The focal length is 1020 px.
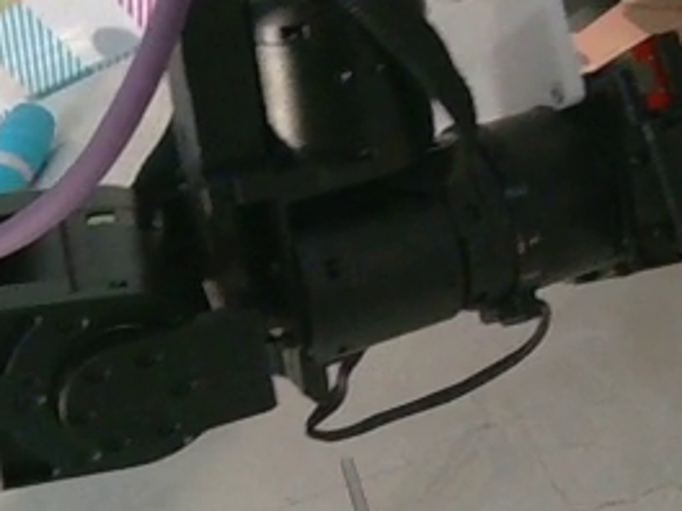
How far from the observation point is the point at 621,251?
0.313 metres

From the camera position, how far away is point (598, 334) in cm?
39.2

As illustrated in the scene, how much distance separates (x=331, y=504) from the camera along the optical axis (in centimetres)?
42.7

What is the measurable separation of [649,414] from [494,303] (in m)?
0.089

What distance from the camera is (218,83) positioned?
0.813 feet

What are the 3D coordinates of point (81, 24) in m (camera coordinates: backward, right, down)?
(-0.933, -0.235, -0.211)

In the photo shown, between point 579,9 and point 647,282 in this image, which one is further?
point 647,282

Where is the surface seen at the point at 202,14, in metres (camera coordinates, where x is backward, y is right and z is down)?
(-0.241, -0.032, -0.057)

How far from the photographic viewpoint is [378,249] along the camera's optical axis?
11.10 inches

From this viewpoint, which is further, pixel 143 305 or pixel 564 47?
pixel 564 47

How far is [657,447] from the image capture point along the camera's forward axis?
0.346 meters

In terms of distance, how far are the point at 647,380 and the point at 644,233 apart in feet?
0.271

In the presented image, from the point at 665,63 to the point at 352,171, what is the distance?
0.105m

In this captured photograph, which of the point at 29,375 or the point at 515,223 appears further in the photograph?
the point at 515,223

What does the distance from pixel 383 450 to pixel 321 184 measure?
194 mm

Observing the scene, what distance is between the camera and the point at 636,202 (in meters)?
0.301

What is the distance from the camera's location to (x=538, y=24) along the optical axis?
321 millimetres
